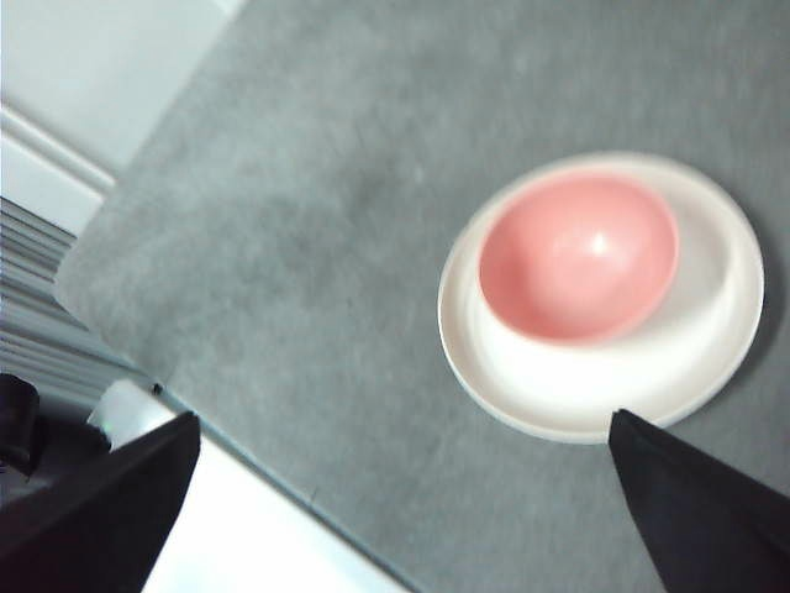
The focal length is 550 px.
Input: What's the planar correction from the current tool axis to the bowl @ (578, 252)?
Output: right 4.9 inches, then down 1.8 inches
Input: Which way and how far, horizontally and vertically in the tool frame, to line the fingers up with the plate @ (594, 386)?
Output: right 4.7 inches, then down 4.3 inches
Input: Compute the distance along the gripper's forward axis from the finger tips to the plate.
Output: 8.0 inches
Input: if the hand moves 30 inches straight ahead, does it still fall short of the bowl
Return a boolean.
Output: false
